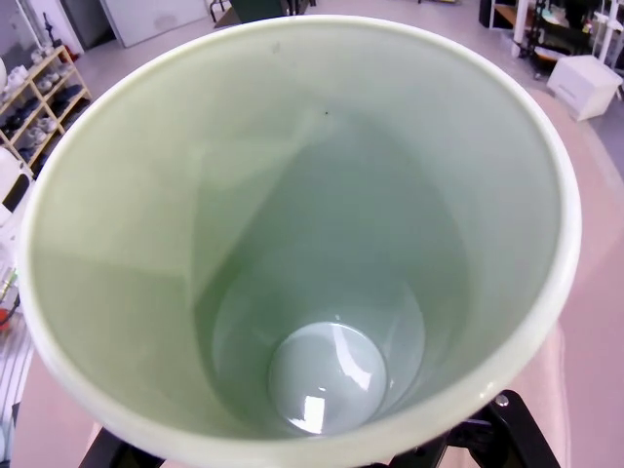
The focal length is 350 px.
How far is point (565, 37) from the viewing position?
62.78 inches

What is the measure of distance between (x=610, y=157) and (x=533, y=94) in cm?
164.6

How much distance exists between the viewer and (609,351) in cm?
19.2

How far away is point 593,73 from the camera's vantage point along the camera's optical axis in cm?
135.4

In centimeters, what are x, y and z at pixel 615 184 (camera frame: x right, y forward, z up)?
(146.5, 127.5, 28.4)

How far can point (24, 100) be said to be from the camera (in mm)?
1947

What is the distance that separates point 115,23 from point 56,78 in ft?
4.478

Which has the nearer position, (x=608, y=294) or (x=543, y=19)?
(x=608, y=294)

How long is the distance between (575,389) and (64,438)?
403mm

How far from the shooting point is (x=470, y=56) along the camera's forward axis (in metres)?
0.075

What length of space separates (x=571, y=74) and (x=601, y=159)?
490 millimetres

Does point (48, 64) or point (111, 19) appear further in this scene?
point (111, 19)

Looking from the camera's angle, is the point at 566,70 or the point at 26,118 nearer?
the point at 566,70

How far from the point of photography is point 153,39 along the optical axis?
3087 mm

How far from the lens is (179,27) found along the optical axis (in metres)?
3.114

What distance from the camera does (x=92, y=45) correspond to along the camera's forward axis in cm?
355.0

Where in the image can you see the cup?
[312, 243]

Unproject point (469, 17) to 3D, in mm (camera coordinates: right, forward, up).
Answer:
(1315, 2418, 1946)
